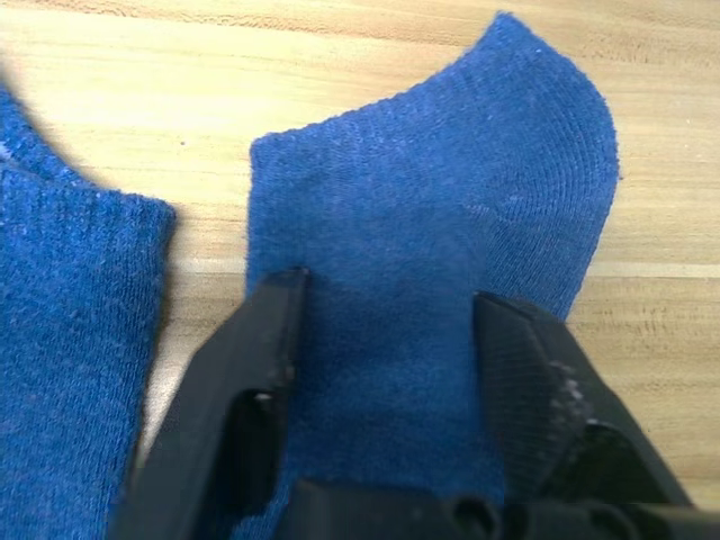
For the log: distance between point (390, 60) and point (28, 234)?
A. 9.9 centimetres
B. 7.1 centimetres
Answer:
A
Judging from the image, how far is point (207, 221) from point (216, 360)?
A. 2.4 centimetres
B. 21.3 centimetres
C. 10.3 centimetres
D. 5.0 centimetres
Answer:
D
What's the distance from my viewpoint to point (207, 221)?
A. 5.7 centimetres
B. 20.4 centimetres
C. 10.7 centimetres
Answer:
C
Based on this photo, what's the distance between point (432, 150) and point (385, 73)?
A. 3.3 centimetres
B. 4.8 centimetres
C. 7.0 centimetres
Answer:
A
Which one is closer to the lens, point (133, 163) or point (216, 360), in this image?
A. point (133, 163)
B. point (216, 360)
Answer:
B
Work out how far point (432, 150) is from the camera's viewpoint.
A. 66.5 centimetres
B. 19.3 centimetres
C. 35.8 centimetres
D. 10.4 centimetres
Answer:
D
